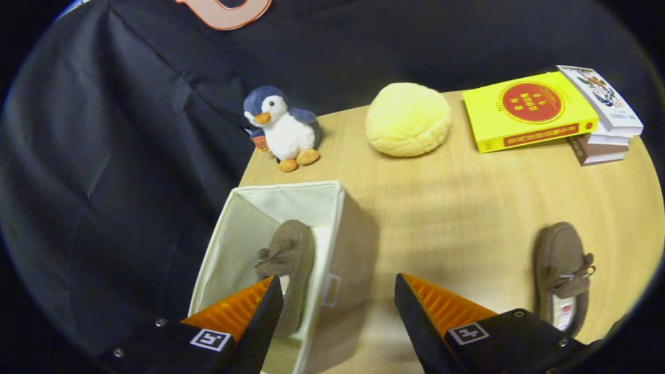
checking depth order, the round yellow cushion located at column 408, row 119 or the surface at column 509, row 243 nearer the camera? Answer: The surface at column 509, row 243
From where this photo was taken, how far away is the surface at column 474, row 156? Answer: Around 15.2 in
How far away does the cream fabric storage box located at column 345, row 231 sit from the point where this was shot? Answer: Around 10.4 in
Could you estimate how far the plush penguin located at column 282, row 127 is from the camera? Answer: Around 20.3 in
The surface at column 428, row 253 closer than 20 in to the lens? Answer: Yes
How far apart are the surface at column 505, row 37 and the surface at column 509, row 243 in real space, point to point? Answer: Around 21.4 in
